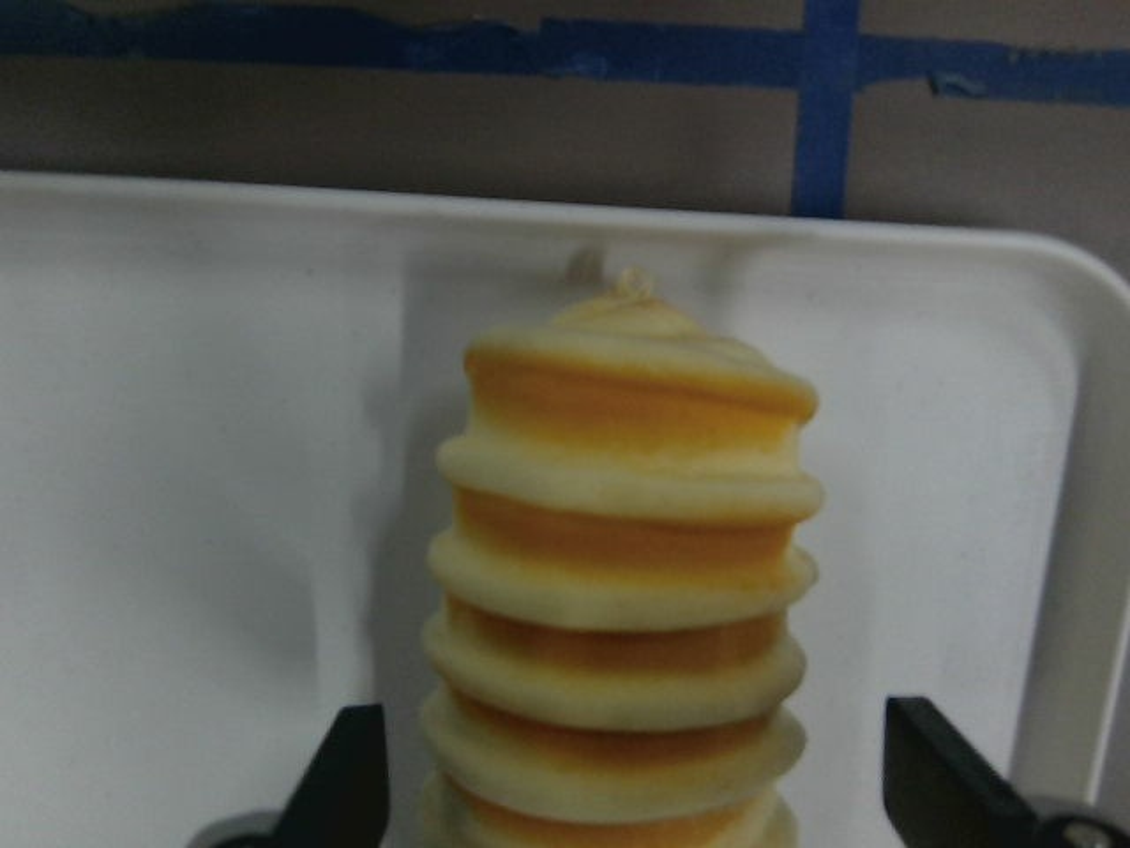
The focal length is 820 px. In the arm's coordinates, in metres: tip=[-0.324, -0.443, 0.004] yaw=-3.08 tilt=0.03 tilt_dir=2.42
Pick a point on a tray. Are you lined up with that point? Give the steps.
Tray: pixel (233, 380)
Going straight down, the gripper lands at: (629, 719)
Error right in the picture: about -0.074 m
Error up in the picture: about 0.067 m
Picture right, in the arm's axes = (cos(yaw), sin(yaw)) = (cos(-3.08), sin(-3.08)) = (-0.998, -0.062)
Picture up, in the arm's axes = (-sin(yaw), cos(yaw)) = (0.062, -0.998)
Move = error right * picture right + error up * picture up = -0.074 * (-0.998, -0.062) + 0.067 * (0.062, -0.998) = (0.078, -0.062) m
Target = tip + move = (-0.324, -0.443) + (0.078, -0.062) = (-0.246, -0.505) m
Length of the move = sqrt(0.078^2 + (-0.062)^2) = 0.100 m
Lined up (within 0.02 m)? 0.100 >= 0.02, so no
